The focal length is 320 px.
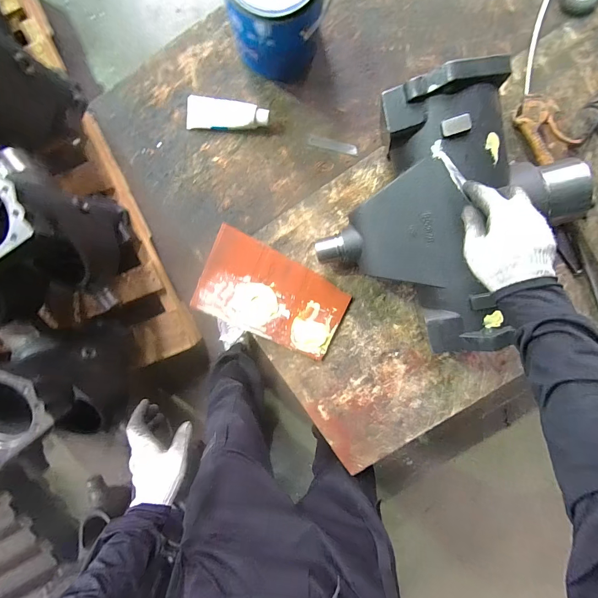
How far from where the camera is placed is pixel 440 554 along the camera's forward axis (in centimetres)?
130.2

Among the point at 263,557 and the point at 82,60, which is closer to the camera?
the point at 263,557

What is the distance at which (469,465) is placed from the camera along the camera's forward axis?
4.064 ft

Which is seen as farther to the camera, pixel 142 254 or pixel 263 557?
pixel 142 254

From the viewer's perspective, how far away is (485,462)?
121.0cm

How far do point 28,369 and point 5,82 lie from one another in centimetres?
65.1

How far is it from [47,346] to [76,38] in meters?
0.92

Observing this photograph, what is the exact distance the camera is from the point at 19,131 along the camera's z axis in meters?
0.74

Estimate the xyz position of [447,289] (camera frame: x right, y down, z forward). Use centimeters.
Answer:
(23.9, -1.5, 50.6)

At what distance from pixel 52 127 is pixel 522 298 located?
1.10 metres

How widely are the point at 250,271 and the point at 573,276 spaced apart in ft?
2.21

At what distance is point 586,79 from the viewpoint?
61.3 centimetres

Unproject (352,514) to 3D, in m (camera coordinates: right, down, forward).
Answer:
(0.104, 0.418, 0.615)

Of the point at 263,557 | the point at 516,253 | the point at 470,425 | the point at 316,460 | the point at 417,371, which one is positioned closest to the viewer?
the point at 516,253

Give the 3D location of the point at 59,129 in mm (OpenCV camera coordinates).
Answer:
(-647, -458, 852)

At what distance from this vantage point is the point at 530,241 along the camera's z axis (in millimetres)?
340

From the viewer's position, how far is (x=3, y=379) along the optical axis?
654mm

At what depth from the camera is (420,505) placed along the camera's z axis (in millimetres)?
1333

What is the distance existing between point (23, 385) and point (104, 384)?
38.7cm

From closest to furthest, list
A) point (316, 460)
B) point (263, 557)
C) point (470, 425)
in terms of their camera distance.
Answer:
point (263, 557) < point (316, 460) < point (470, 425)

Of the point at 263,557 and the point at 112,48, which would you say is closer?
the point at 263,557

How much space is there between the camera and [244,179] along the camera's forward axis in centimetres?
61.3

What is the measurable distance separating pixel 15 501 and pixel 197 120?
154.0 centimetres
